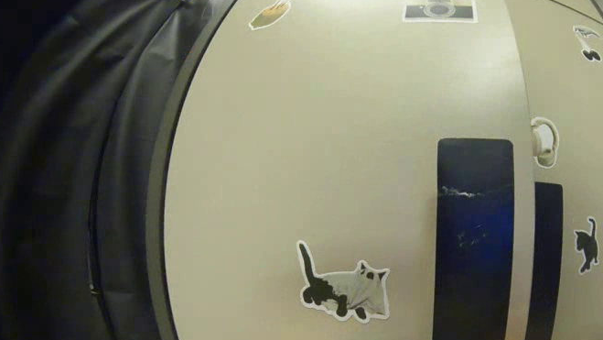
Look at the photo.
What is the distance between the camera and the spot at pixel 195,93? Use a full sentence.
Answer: The spot at pixel 195,93 appears at a camera distance of 23.0 centimetres.
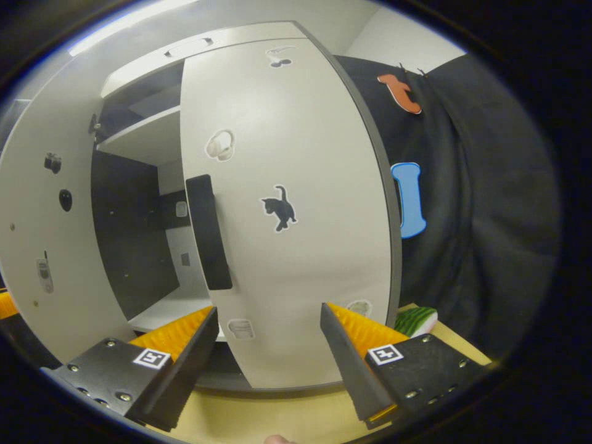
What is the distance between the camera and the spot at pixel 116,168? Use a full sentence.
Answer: The spot at pixel 116,168 appears at a camera distance of 30.6 centimetres.
